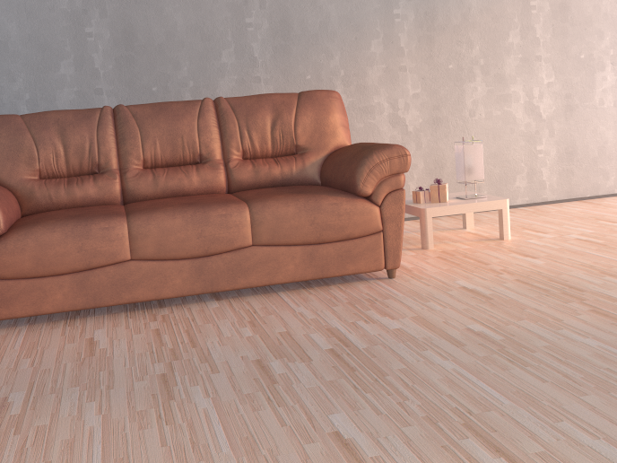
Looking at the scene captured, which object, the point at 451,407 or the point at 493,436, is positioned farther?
the point at 451,407

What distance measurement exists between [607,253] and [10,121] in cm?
317

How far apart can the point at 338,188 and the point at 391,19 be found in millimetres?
1953

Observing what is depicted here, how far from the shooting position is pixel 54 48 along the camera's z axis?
4993 millimetres

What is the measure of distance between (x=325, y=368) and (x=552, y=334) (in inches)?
32.7

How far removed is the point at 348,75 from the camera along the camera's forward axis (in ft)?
18.0

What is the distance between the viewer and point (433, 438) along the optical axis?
6.79 feet

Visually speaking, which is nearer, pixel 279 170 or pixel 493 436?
pixel 493 436

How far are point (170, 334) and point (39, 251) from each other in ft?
2.40

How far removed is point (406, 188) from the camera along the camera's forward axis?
18.8ft

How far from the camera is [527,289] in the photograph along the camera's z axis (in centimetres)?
352

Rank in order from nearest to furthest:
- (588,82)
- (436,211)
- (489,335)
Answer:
1. (489,335)
2. (436,211)
3. (588,82)

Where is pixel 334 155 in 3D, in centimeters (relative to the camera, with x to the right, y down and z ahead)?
(14, -41, 431)

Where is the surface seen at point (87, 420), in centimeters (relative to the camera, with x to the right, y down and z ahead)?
(-66, 56, 236)

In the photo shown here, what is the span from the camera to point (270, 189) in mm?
4119

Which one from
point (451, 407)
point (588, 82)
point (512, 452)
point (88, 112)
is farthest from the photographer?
point (588, 82)

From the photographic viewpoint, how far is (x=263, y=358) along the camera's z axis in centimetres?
283

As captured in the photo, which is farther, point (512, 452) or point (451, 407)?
point (451, 407)

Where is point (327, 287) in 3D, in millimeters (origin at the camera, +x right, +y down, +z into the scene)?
(92, 268, 3840)

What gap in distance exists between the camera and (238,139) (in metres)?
4.32

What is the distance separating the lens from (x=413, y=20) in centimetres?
557

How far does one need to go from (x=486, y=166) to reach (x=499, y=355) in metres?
3.37

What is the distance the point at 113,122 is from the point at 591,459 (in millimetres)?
3111
